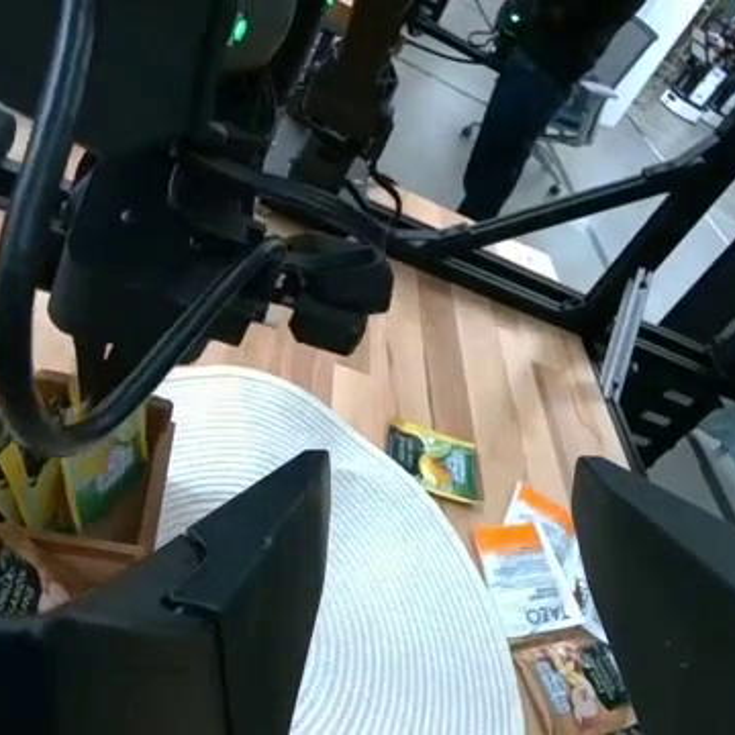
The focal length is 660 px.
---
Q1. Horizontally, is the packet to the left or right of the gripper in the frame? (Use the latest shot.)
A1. Right

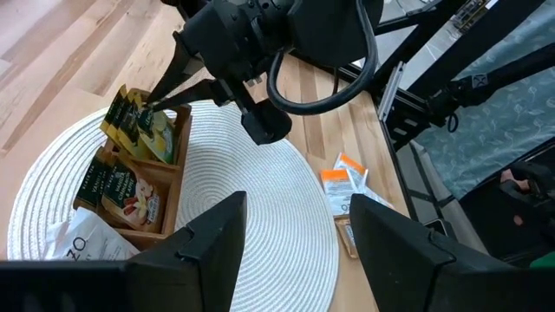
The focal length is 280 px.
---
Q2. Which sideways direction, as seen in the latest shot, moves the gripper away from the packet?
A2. Right

